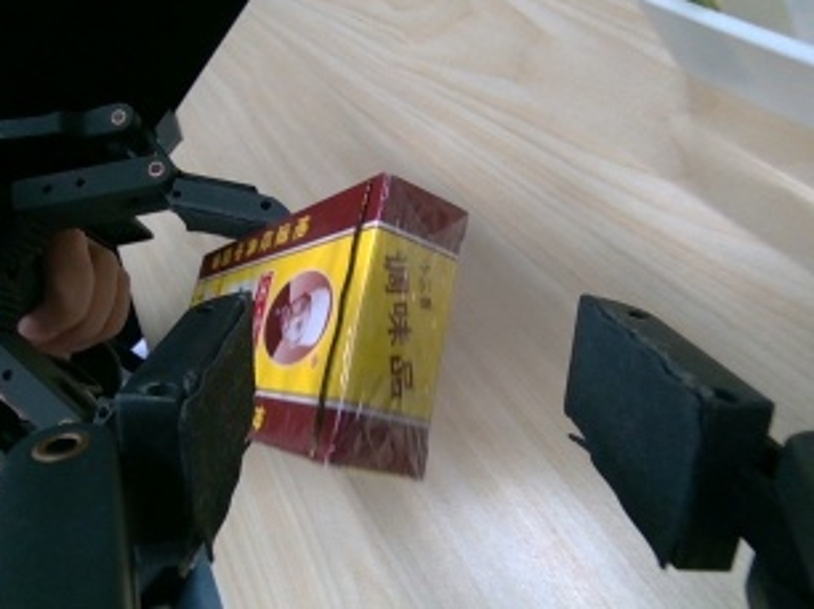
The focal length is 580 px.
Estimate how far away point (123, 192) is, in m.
0.174
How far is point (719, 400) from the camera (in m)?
0.066
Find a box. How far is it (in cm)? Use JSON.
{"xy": [347, 269], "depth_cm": 12.0}
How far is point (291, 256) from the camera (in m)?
0.146
